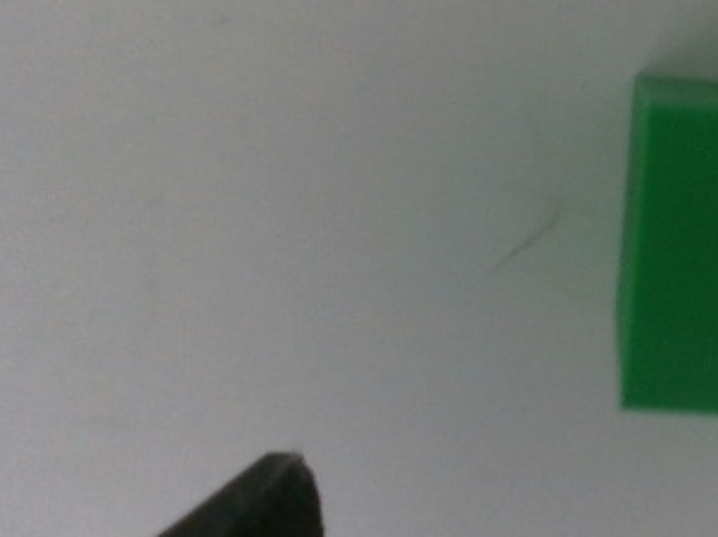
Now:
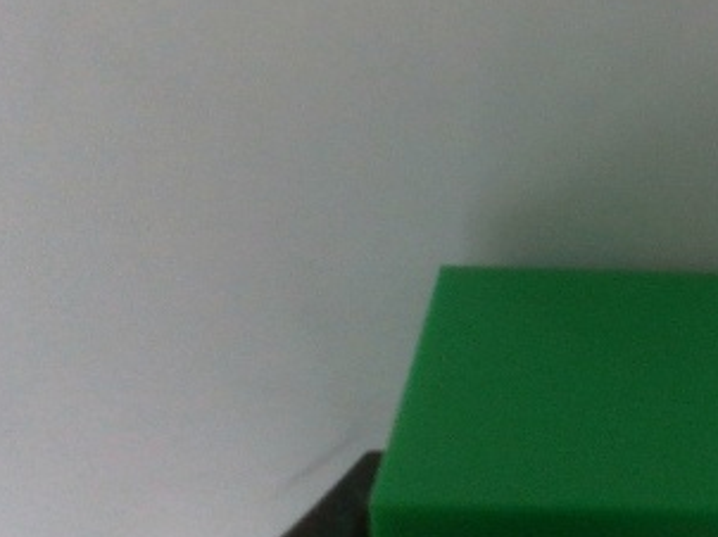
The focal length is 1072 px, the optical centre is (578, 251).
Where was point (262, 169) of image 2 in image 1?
[503, 47]
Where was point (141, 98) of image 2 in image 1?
[435, 1]
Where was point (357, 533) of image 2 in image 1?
on the gripper
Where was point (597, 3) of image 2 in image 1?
out of view
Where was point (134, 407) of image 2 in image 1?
[408, 208]
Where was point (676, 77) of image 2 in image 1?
out of view
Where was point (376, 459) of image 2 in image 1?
on the gripper
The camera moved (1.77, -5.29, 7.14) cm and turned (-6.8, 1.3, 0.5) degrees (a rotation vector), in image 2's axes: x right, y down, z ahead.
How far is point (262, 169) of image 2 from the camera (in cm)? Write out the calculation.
Same point in image 1: (503, 47)
Lens distortion: small
With the camera's turn undone = (503, 47) rotated by (6.8, -1.3, -0.5) degrees = (473, -88)
Shift in y = -88 - 169 = -257 px
Pixels from centre = -88 - 251 = -339 px
Depth = (focal length * move down - pixels from centre * move ahead) / shift = (1072 * (-5.29) - (-339) * 7.14) / (-257) = (-5670.88 - (-2420.46)) / (-257) = -3250.42 / (-257) = 12.6 cm
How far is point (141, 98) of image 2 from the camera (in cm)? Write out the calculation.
Same point in image 1: (435, 1)
Lens distortion: small
With the camera's turn undone = (435, 1) rotated by (6.8, -1.3, -0.5) degrees = (402, -137)
Shift in x = 402 - 141 = 261 px
Pixels from centre = 402 - 578 = -176 px
Depth = (focal length * move right - pixels from centre * move ahead) / shift = (1072 * 1.77 - (-176) * 7.14) / 261 = (1897.44 - (-1256.64)) / 261 = 3154.08 / 261 = 12.1 cm
